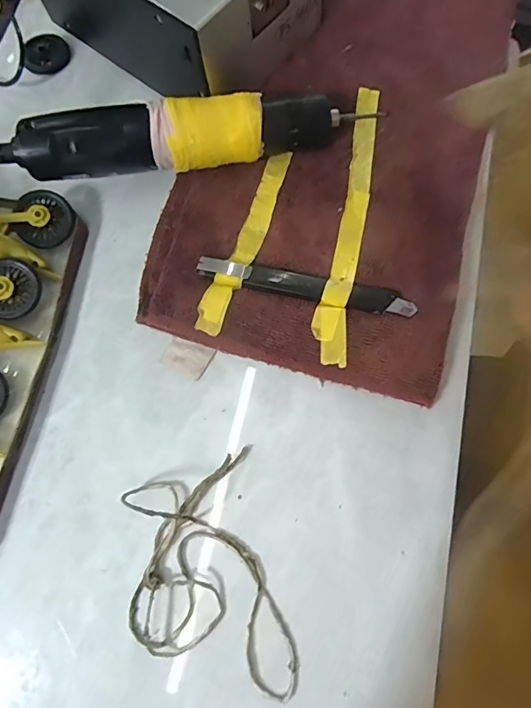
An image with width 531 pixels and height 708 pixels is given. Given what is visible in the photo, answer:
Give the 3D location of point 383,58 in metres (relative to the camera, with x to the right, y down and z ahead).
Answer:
(0.088, -0.220, 0.326)

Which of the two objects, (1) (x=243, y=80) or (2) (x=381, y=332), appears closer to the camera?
(2) (x=381, y=332)

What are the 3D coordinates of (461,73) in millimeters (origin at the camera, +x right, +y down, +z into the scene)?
(141, -202, 314)

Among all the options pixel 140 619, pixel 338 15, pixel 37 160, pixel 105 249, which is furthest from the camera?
pixel 338 15

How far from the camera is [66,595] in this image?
9.97 inches

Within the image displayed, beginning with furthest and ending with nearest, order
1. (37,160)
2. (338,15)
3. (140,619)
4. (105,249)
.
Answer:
(338,15)
(105,249)
(37,160)
(140,619)

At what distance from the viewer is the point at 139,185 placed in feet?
1.041

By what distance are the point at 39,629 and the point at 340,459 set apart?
197mm

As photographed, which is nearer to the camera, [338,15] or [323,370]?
[323,370]

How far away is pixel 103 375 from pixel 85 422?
1.24 inches

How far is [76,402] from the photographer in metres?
0.280

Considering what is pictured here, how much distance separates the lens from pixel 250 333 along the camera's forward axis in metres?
0.276

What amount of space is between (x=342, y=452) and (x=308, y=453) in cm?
2.1

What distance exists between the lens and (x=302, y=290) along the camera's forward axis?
0.919 feet

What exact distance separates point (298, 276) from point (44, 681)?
0.899 ft

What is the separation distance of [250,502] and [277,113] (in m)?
0.247

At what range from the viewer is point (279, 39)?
0.315m

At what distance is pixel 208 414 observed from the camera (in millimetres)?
275

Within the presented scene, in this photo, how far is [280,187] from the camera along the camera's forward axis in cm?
30.6

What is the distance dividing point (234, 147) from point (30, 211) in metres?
0.140

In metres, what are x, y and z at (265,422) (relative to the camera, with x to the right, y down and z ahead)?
(0.000, 0.043, 0.271)

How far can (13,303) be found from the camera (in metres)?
0.282

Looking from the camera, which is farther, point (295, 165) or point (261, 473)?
point (295, 165)
